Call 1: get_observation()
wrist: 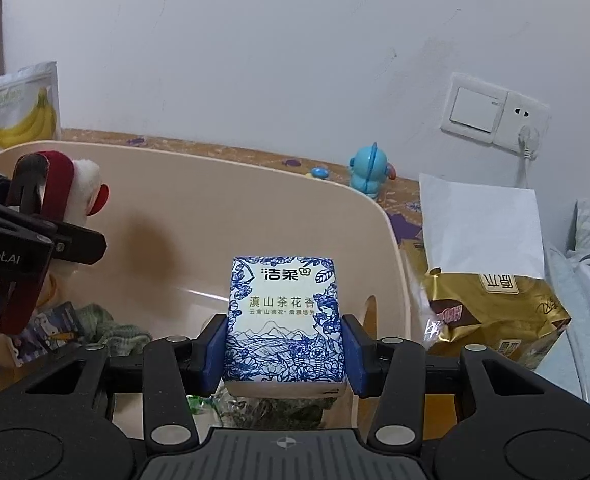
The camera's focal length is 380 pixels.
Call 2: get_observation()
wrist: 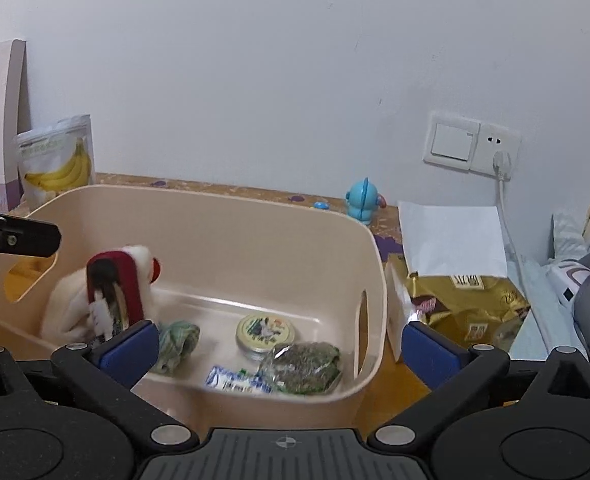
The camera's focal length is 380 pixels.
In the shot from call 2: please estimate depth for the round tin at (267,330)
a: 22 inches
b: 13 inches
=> b
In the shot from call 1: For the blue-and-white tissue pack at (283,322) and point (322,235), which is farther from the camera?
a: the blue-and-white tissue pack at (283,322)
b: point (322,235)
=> b
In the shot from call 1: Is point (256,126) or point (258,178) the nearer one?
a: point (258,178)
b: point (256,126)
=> a
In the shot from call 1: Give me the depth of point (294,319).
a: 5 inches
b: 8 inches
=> a
